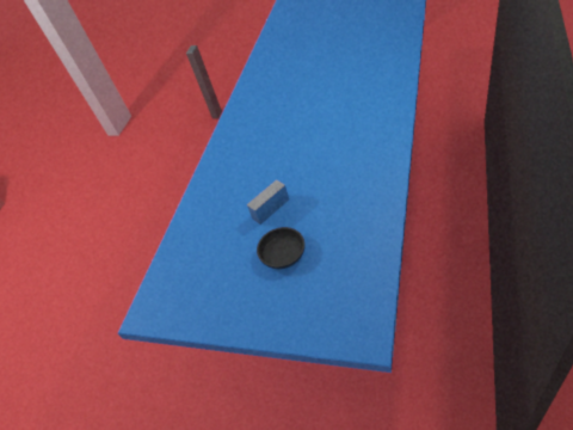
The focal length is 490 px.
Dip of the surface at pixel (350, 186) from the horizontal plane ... 0°
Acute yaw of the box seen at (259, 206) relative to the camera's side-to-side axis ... 44°
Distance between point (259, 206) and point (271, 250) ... 0.108 m
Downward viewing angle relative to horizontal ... 48°
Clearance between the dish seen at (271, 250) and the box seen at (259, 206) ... 0.050 m
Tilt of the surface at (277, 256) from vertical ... 90°
